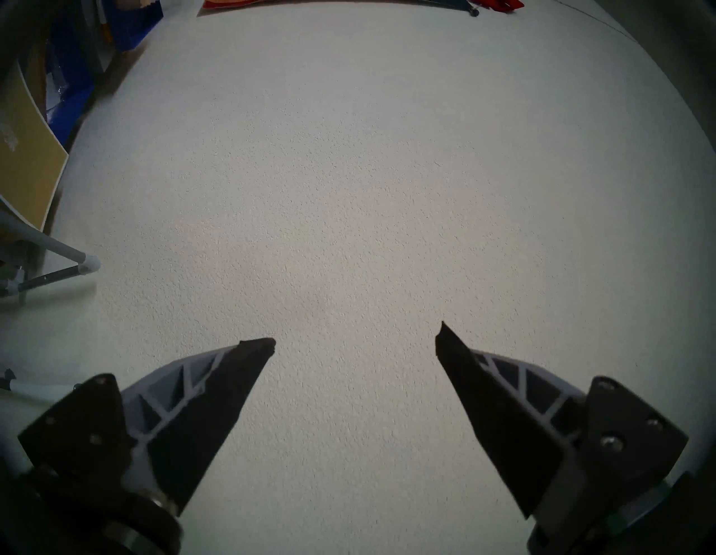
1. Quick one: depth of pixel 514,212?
Roughly 390 millimeters.
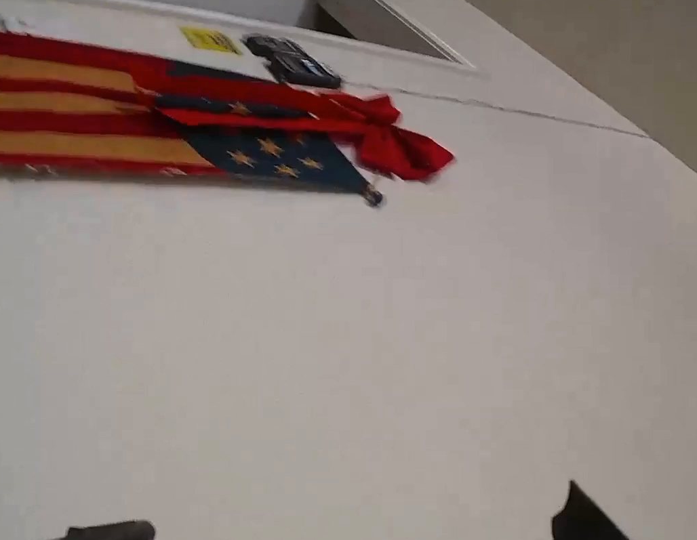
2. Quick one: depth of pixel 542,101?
Roughly 1844 millimeters.
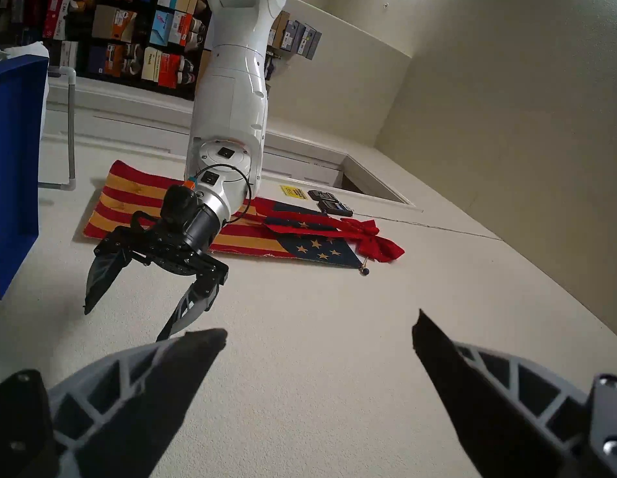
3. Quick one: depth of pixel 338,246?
Roughly 1005 millimeters.
